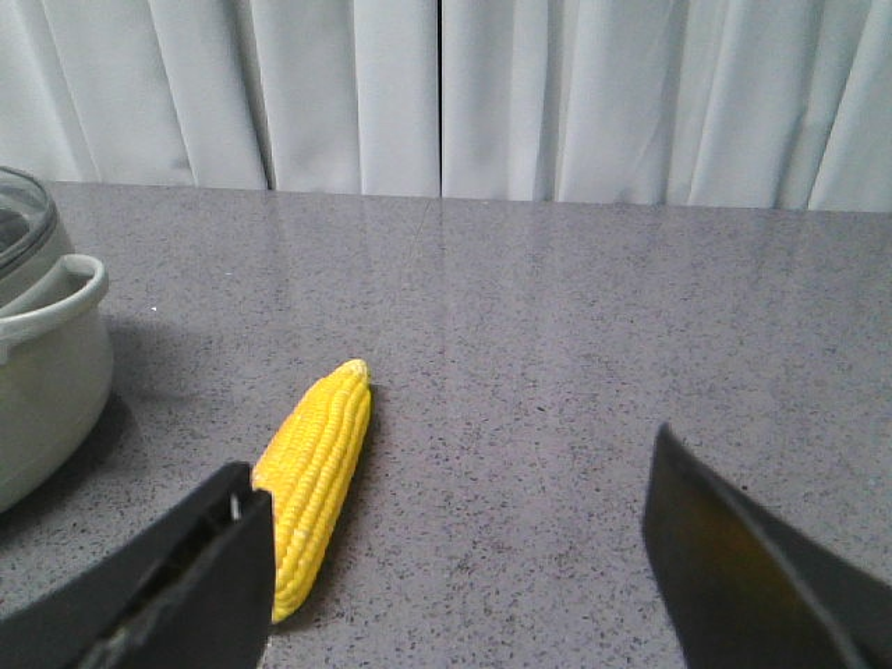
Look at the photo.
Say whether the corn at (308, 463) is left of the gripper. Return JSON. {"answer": true}
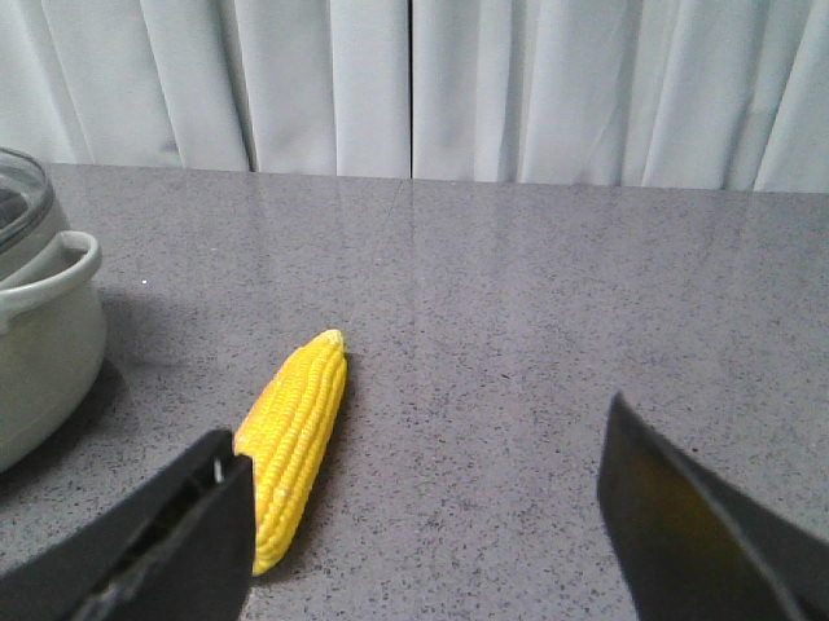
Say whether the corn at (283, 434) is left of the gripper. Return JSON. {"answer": true}
